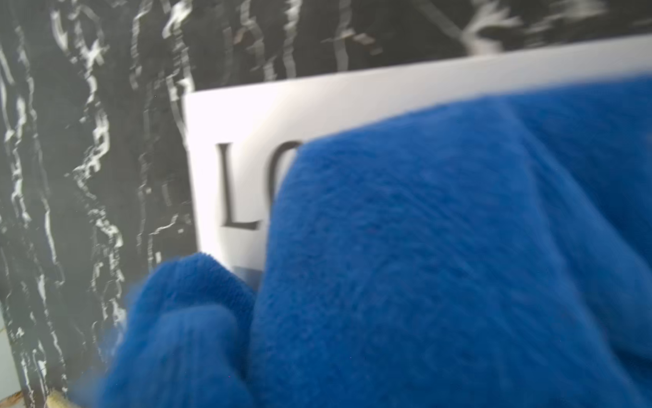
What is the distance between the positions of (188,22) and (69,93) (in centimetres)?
12.4

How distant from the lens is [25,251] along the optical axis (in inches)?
10.25

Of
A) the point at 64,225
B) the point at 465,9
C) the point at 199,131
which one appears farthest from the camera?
the point at 64,225

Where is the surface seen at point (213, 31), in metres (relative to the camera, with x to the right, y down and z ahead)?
(-0.057, -0.083, 0.134)

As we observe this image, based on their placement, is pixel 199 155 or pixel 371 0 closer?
pixel 371 0

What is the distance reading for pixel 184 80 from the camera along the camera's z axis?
0.147 m

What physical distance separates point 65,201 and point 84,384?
178 mm

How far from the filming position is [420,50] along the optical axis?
0.100 meters

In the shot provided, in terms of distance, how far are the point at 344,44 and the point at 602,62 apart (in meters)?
0.089

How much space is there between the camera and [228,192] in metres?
0.147

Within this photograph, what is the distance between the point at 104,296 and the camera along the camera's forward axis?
0.221 metres

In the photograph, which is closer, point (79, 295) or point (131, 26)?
point (131, 26)

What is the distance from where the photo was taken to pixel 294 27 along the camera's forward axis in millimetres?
117

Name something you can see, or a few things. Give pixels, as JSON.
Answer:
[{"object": "cloth", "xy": [449, 271]}]

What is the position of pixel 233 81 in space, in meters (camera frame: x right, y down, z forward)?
(-0.048, -0.059, 0.135)

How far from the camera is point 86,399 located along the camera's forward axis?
26.5cm

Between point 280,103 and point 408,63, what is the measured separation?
60mm

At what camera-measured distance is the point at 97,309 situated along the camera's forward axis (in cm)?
22.9
